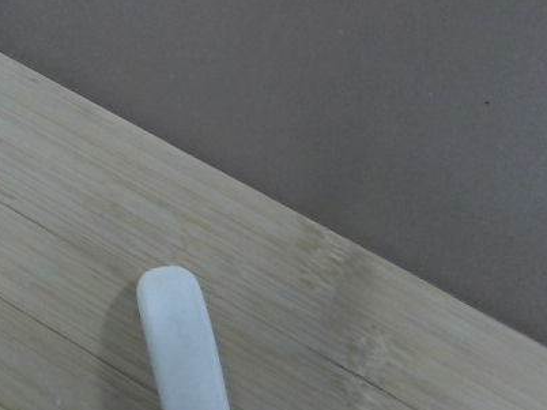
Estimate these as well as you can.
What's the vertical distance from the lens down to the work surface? 195 mm.
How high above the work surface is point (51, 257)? 16 mm.
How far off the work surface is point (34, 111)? 16 mm.
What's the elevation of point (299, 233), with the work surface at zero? 15 mm.
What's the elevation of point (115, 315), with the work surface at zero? 15 mm.
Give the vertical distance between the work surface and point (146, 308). 25 mm.
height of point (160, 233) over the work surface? 15 mm.
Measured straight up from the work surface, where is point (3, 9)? 0 mm.
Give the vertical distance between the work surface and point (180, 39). 0 mm.
